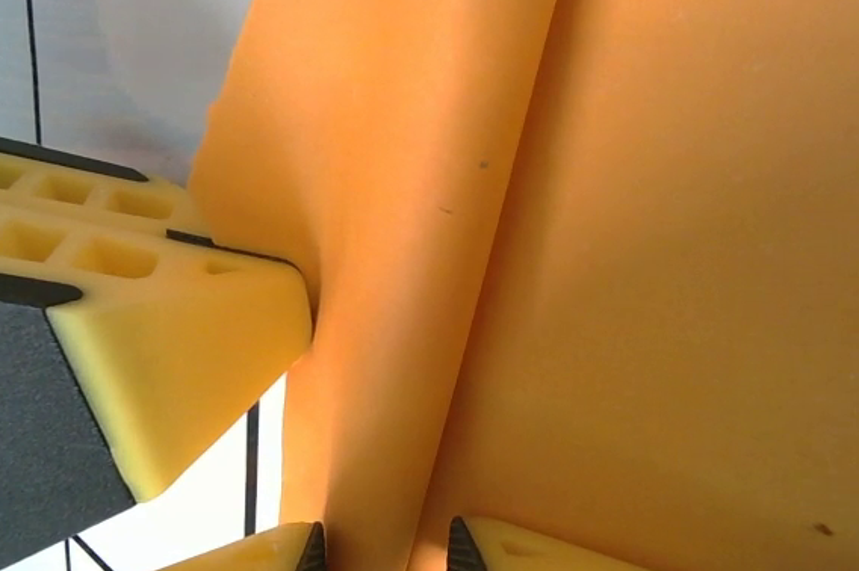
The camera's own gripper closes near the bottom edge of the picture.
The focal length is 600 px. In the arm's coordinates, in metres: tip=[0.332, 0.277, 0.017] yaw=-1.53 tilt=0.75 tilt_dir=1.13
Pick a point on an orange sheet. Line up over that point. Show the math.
Orange sheet: pixel (658, 385)
Where the gripper would land: (390, 551)
Offset right in the picture ≈ 0.036 m
Offset up in the picture ≈ 0.030 m
Picture right, in the arm's axes = (cos(yaw), sin(yaw)) = (cos(-1.53), sin(-1.53)) = (0.041, -0.999)
Picture up, in the arm's axes = (-sin(yaw), cos(yaw)) = (0.999, 0.041)
Move = offset right · picture right + offset up · picture up = 0.036 · (0.041, -0.999) + 0.030 · (0.999, 0.041) = (0.031, -0.035) m
New position = tip + move = (0.332, 0.277) + (0.031, -0.035) = (0.363, 0.242) m
Length of the move = √(0.031² + (-0.035)²) = 0.047 m
Lined up already (within 0.02 m)? 0.047 ≥ 0.02, so no
